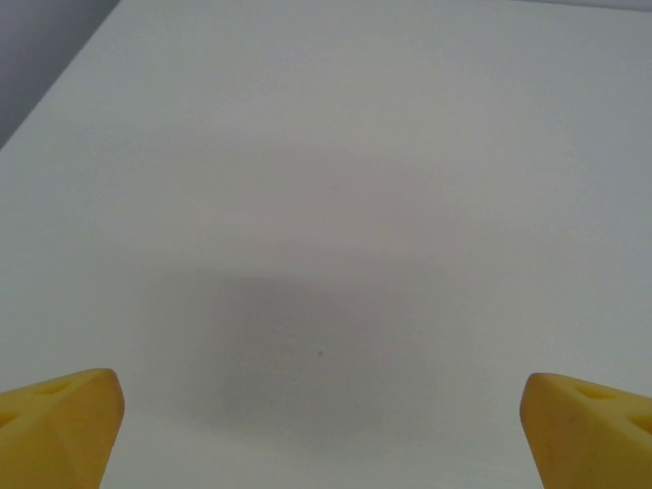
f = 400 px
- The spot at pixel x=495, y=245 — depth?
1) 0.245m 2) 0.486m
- 1
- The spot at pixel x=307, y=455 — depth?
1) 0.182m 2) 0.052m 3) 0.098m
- 1
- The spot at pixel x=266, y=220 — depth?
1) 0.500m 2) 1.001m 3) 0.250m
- 3
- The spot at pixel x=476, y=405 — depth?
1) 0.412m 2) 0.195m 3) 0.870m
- 2
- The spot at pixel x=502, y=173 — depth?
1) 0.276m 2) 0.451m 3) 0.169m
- 1
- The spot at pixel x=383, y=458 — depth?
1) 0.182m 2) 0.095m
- 1
